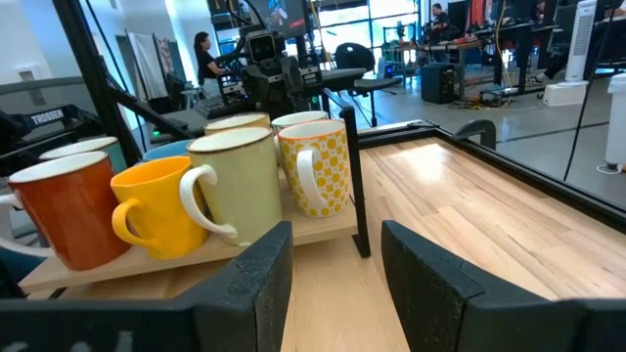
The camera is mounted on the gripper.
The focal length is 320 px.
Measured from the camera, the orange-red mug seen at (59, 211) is 32.7 centimeters away.
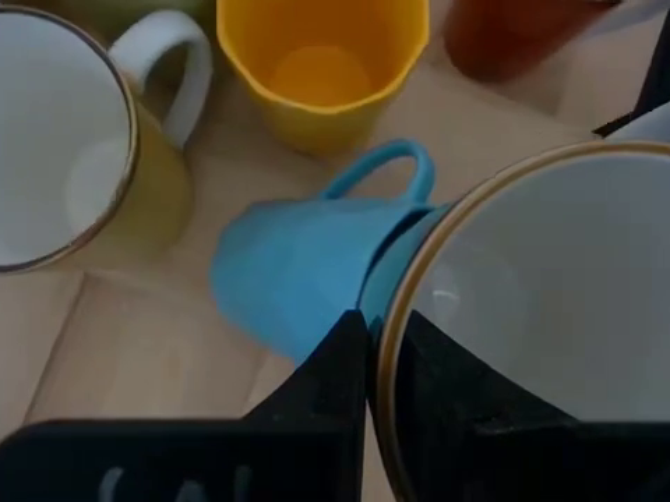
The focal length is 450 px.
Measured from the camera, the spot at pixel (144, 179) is 17.2 centimeters away.
